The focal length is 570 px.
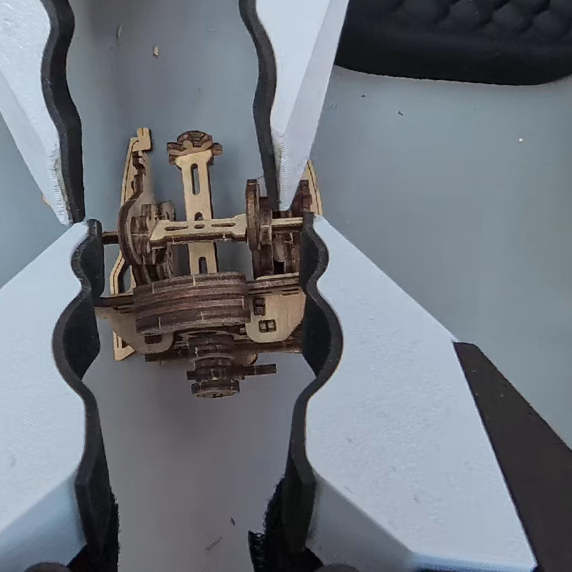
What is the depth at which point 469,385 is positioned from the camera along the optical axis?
90mm

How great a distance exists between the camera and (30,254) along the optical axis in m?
0.174

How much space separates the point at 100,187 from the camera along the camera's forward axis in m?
0.184

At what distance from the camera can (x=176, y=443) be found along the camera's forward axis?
7.89 inches

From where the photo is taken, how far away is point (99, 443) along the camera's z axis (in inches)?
2.89

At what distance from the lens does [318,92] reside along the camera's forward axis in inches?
5.11

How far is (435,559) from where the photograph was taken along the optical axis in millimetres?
66

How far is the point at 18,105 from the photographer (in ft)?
0.378
